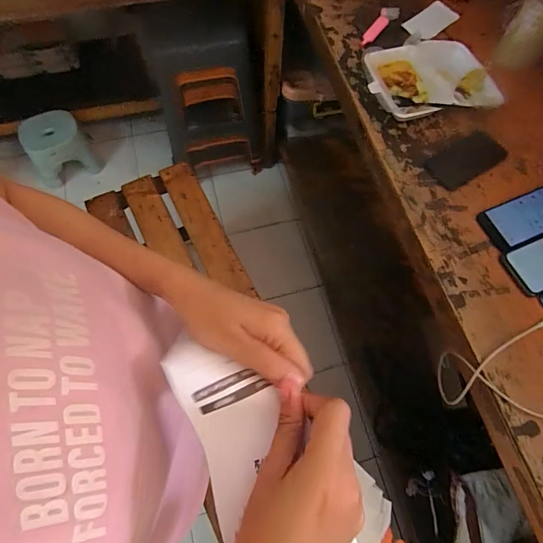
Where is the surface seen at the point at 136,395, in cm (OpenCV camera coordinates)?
(-9.0, 8.3, 25.2)

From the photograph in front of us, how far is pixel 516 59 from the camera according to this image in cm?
70.7

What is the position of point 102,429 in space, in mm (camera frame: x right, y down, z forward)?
(-93, 86, 208)

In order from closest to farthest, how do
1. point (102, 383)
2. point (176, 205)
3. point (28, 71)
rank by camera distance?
point (102, 383) < point (176, 205) < point (28, 71)

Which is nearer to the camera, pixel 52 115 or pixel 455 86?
pixel 455 86

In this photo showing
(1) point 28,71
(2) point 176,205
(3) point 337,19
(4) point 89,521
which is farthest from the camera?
(1) point 28,71

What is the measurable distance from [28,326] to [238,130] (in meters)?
1.332

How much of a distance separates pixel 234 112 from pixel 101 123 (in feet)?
2.310

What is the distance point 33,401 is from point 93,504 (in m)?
0.060

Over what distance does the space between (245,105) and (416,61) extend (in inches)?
29.30

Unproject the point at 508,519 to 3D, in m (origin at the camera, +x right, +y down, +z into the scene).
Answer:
(0.492, 0.513, 0.765)

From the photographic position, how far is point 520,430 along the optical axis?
493 millimetres

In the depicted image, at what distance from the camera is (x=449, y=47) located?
0.710 meters

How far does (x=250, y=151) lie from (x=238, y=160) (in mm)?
72

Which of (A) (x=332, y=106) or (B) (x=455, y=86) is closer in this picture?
(B) (x=455, y=86)

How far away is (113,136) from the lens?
1.692 meters

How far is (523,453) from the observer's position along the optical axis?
1.583 ft

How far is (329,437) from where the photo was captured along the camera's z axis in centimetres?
20.9

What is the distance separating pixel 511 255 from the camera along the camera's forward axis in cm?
58.2

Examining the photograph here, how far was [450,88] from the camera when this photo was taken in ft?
2.218

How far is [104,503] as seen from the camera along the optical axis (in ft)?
0.645

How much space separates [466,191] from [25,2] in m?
1.021

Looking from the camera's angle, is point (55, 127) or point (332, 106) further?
point (55, 127)
